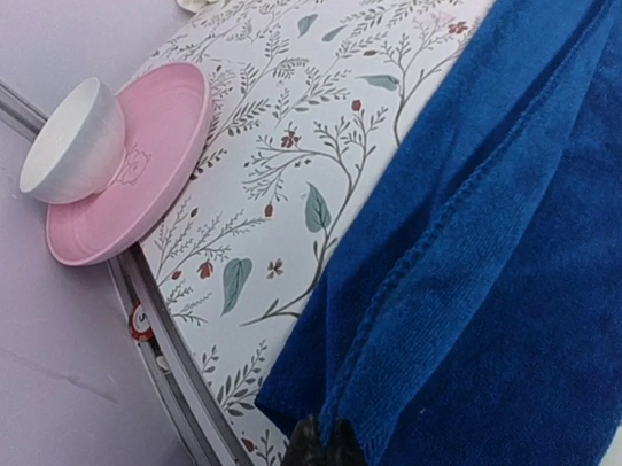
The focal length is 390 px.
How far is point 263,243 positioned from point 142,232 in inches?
3.62

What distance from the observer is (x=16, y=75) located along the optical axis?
0.354 meters

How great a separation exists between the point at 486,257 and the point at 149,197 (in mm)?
237

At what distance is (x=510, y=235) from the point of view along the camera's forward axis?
153 millimetres

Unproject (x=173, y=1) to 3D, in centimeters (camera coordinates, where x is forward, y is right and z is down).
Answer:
(41.9, -17.6, -29.4)

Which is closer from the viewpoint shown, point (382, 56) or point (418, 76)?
point (418, 76)

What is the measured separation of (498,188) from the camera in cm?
16.3

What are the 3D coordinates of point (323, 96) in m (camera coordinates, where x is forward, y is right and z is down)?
(0.251, 0.008, -0.091)

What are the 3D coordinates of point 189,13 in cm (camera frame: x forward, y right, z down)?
(43.7, -15.8, -28.4)

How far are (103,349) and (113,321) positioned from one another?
0.040m

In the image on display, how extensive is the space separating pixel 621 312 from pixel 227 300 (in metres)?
0.194

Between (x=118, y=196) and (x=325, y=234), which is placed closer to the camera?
(x=325, y=234)

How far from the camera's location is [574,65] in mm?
172

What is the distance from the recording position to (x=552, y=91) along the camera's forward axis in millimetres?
172

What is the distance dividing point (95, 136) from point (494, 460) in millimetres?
321

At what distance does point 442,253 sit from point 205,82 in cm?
21.3

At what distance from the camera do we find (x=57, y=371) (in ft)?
0.652

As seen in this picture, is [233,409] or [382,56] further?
[382,56]

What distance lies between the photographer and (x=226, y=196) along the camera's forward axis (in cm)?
24.9

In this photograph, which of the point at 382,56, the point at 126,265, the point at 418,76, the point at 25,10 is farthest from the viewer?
the point at 25,10

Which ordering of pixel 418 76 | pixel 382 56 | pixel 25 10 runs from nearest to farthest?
pixel 418 76, pixel 382 56, pixel 25 10

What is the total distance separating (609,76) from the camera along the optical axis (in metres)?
0.161

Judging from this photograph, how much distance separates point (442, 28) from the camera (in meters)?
0.233
